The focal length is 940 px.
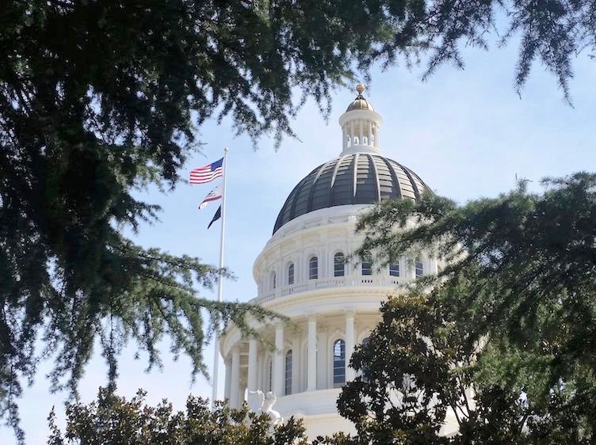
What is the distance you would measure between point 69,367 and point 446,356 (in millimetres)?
17065

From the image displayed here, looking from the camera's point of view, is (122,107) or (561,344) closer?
(122,107)

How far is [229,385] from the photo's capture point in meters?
62.8

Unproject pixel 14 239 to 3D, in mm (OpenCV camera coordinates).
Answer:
(-3011, 181, 9961)

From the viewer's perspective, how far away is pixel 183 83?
10.6 metres

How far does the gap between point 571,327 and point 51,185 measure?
8034mm

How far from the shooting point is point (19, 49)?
10250mm

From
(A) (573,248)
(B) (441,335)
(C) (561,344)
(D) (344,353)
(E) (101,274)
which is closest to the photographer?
(E) (101,274)

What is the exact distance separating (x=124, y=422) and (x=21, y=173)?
55.4 feet

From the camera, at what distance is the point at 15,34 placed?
9914 millimetres

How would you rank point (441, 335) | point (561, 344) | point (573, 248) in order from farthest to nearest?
point (441, 335) > point (561, 344) > point (573, 248)

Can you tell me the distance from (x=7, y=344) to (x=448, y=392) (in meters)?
17.8

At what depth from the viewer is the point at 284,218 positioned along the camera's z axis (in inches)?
2537

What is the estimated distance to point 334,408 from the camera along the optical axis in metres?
51.2

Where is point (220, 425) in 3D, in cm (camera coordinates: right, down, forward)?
(-227, 598, 2759)

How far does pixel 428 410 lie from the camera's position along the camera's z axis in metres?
25.5

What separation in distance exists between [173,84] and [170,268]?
2109mm

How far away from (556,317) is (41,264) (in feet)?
24.0

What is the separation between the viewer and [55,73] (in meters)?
10.2

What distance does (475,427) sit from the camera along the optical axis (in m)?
23.0

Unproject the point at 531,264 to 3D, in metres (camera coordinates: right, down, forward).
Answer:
(3.15, 0.57, 12.64)

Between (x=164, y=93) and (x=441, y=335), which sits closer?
(x=164, y=93)

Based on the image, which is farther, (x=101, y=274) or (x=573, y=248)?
(x=573, y=248)
